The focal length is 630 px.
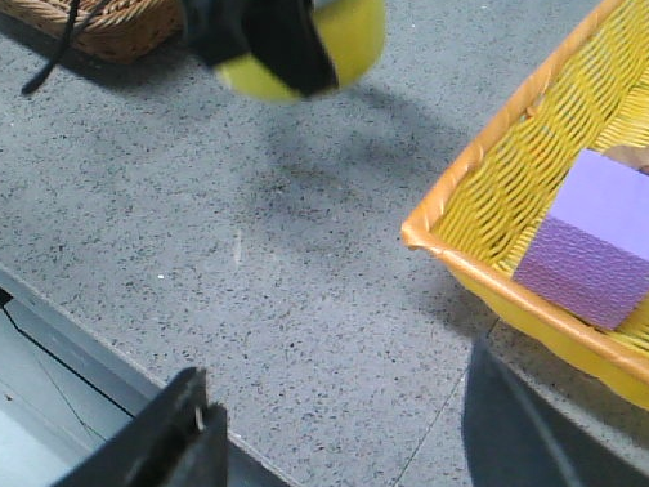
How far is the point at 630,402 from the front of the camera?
33.5 centimetres

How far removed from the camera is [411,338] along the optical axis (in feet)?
1.169

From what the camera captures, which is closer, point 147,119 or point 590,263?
point 590,263

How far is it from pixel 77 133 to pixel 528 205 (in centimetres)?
31.3

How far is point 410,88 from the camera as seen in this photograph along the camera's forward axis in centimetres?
49.6

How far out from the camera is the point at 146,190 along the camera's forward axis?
1.385ft

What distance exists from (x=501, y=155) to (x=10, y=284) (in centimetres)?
30.1

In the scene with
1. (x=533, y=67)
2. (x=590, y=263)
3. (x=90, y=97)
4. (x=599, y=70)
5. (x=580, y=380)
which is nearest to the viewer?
(x=590, y=263)

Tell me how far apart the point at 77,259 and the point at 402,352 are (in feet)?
0.661

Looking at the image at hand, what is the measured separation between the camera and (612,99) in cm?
45.9

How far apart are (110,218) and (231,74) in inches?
5.28

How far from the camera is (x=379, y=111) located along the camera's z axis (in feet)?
1.566

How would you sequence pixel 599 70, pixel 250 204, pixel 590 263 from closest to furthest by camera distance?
1. pixel 590 263
2. pixel 250 204
3. pixel 599 70

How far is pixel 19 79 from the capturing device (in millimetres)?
490

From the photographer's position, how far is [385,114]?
47.7cm

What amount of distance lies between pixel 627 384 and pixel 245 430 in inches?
7.23

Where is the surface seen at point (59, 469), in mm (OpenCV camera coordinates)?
(-450, 384, 1096)

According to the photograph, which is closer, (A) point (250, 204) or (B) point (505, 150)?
(B) point (505, 150)

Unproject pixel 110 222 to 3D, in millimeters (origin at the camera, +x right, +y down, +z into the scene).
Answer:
(-136, -14, 404)

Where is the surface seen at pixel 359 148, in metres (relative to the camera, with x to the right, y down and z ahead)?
(0.025, -0.068, 0.452)

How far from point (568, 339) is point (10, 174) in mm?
360

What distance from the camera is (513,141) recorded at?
37.8cm

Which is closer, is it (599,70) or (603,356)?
(603,356)
